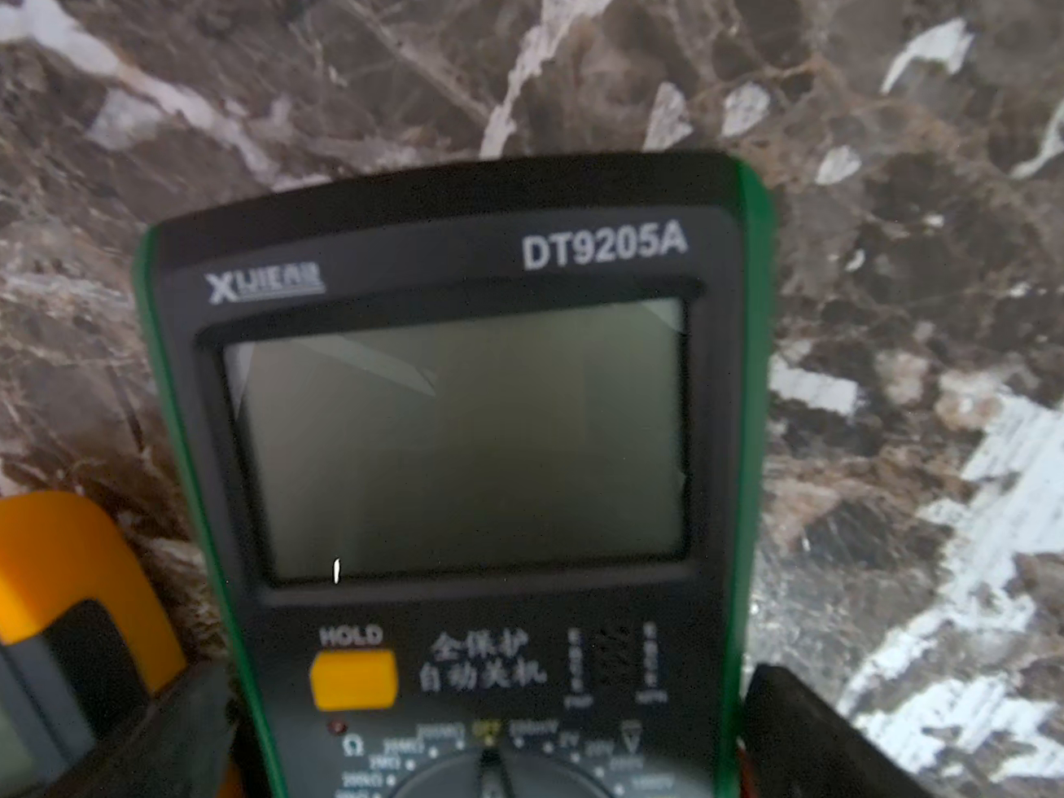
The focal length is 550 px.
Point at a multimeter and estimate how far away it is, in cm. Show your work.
Pixel: (459, 357)
Edges: (194, 518), (754, 511)
Size in pixels = √((754 − 194)² + (518 − 511)²) = 560 px
Actual size ≈ 8.1 cm
Distance from the camera = focal length × actual size ÷ size in pixels = 550 × 8.1 ÷ 560 = 8.0 cm
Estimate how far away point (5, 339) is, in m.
0.10
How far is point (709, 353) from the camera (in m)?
0.07
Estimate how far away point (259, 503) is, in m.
0.08
